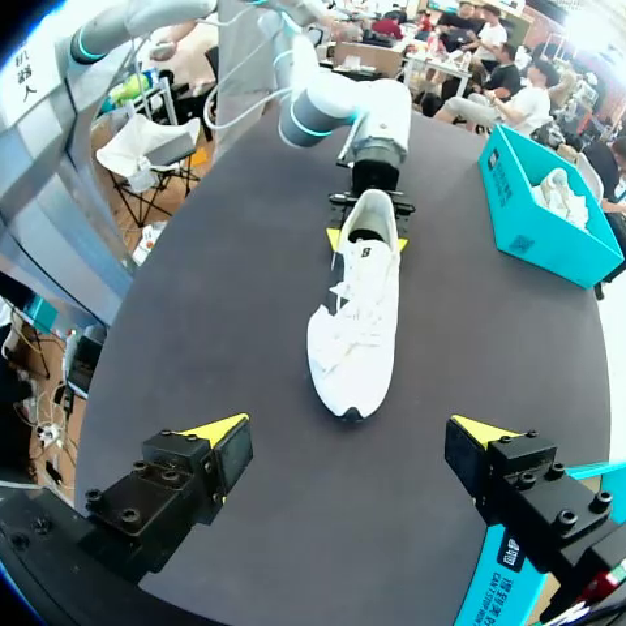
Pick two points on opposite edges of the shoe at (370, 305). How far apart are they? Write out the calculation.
Actual span ≈ 8.4 cm
Edges: (325, 302), (396, 308)
Apparent span = √((396 − 325)² + (308 − 302)²) = 71 px
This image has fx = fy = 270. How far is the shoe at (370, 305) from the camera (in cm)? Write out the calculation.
Depth = focal length × actual span / apparent span = 270 × 8.4 / 71 = 31.9 cm
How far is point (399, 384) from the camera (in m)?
0.354
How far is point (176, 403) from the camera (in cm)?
30.6
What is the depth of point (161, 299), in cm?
36.3
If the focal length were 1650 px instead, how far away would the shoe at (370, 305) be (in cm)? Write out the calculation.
Depth = focal length × actual span / apparent span = 1650 × 8.4 / 71 = 195.2 cm
